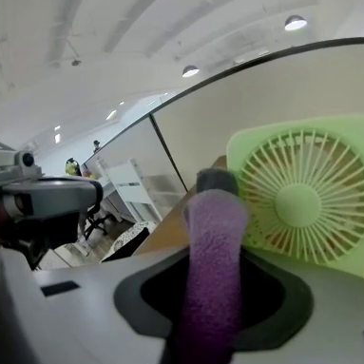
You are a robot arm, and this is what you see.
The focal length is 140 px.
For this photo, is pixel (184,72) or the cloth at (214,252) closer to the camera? The cloth at (214,252) is nearer the lens.
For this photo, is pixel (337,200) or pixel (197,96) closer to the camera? Pixel (337,200) is nearer the lens.
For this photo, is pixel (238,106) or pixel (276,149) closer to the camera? Pixel (276,149) is nearer the lens.
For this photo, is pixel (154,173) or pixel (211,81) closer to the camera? Pixel (211,81) is nearer the lens.
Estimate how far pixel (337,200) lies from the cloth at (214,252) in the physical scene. 9.1 cm or so.
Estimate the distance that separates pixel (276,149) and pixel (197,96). approx 45.0 cm
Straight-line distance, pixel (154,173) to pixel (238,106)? Straight line: 64.5 cm.
